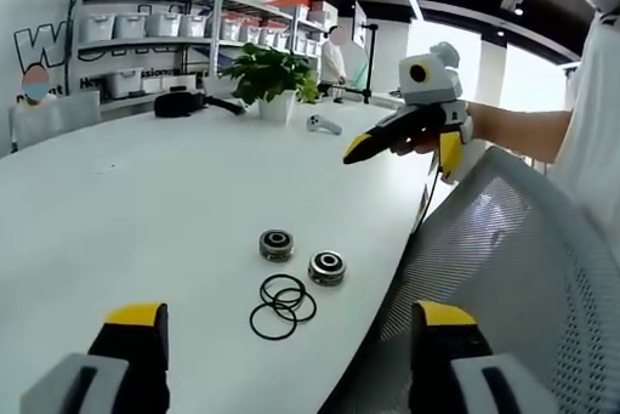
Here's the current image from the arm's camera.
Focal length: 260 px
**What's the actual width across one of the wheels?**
Approximately 4.0cm.

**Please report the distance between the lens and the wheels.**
Approximately 29.3cm.

